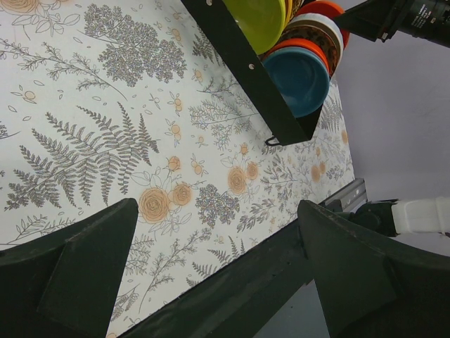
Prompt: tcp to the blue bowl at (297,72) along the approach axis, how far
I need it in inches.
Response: 12.4

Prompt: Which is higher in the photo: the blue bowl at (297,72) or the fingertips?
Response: the blue bowl at (297,72)

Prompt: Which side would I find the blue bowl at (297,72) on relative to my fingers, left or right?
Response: right

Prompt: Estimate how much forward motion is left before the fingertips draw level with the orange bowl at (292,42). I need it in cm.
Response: 32.6

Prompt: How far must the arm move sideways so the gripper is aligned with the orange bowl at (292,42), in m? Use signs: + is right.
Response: +0.108

